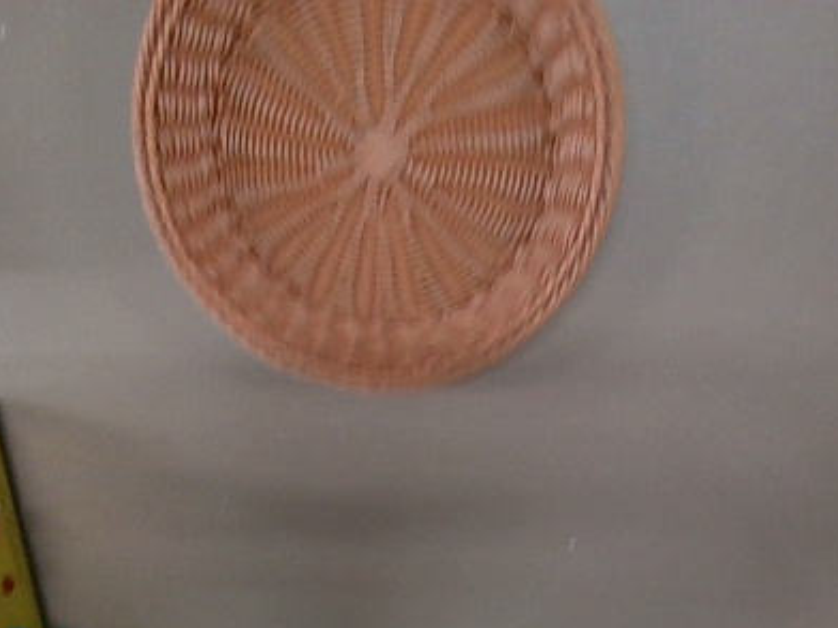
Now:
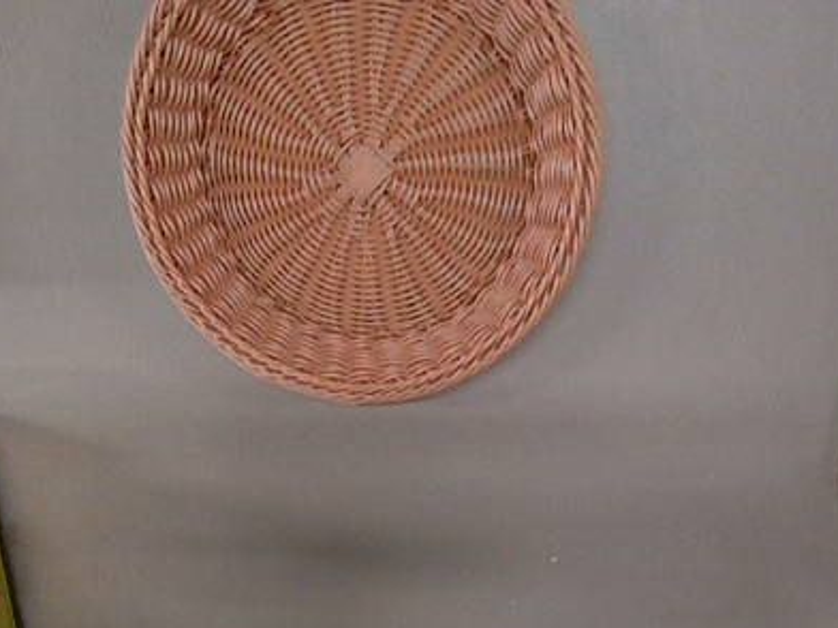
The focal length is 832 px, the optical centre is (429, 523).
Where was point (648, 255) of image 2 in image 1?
[670, 237]
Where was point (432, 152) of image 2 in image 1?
[449, 133]
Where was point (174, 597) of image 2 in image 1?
[192, 580]
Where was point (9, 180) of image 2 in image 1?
[20, 165]
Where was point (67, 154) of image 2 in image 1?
[77, 138]
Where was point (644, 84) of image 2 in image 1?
[668, 59]
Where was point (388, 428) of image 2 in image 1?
[404, 413]
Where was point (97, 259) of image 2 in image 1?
[110, 245]
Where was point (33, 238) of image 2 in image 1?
[45, 223]
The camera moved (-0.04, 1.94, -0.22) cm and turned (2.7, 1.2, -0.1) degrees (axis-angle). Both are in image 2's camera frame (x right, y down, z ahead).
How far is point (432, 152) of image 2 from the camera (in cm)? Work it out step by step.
In image 1: (449, 133)
Lens distortion: small
With the camera's turn undone = (449, 133) rotated by (-2.7, -1.2, 0.1) degrees = (432, 180)
Parallax in y = 180 - 152 = 28 px
Pixels from centre = 180 - 523 = -343 px
Depth = (focal length * move down - pixels from centre * move ahead) / parallax = (832 * 1.94 - (-343) * (-0.22)) / 28 = (1614.08 - 75.46) / 28 = 1538.62 / 28 = 55.0 cm
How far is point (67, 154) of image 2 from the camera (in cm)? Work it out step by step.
In image 1: (77, 138)
Lens distortion: small
With the camera's turn undone = (77, 138) rotated by (-2.7, -1.2, 0.1) degrees = (64, 181)
Parallax in y = 181 - 154 = 27 px
Pixels from centre = 181 - 523 = -342 px
Depth = (focal length * move down - pixels from centre * move ahead) / parallax = (832 * 1.94 - (-342) * (-0.22)) / 27 = (1614.08 - 75.24) / 27 = 1538.84 / 27 = 57.0 cm
